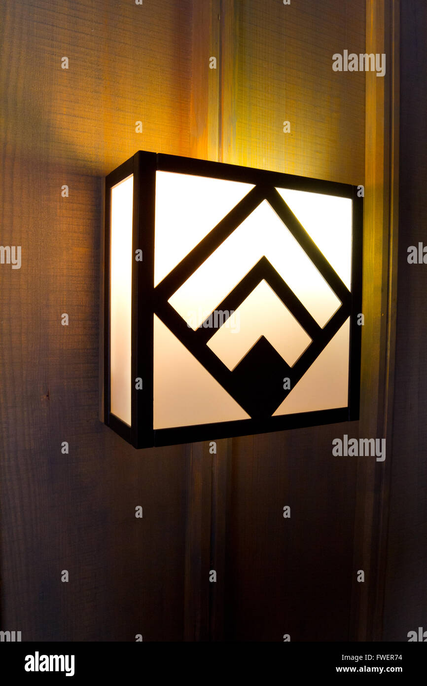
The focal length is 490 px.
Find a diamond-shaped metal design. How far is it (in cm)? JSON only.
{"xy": [261, 355], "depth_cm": 46.8}
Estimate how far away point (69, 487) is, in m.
0.484
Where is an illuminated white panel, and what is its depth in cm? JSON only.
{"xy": [121, 297], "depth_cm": 44.9}
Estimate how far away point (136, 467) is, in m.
0.515
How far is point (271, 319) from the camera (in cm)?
47.1
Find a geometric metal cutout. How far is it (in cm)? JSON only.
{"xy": [258, 271], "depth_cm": 45.7}
